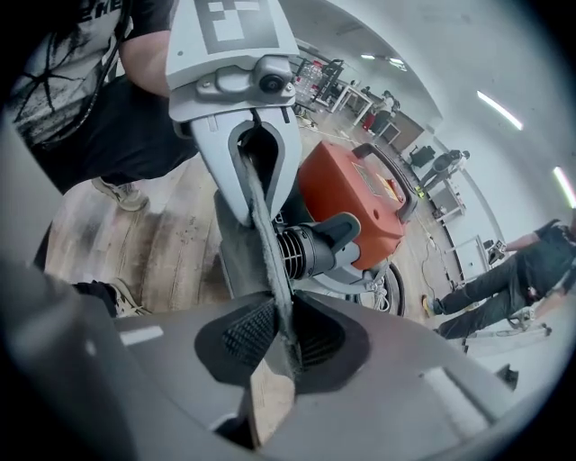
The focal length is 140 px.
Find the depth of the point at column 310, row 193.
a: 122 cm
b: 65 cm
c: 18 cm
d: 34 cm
c
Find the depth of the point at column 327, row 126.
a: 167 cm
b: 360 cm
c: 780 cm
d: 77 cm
a
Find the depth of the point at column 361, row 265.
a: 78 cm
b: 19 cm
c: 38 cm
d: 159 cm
b
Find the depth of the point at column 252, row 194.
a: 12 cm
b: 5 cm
a
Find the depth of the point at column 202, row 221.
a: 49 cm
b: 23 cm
a
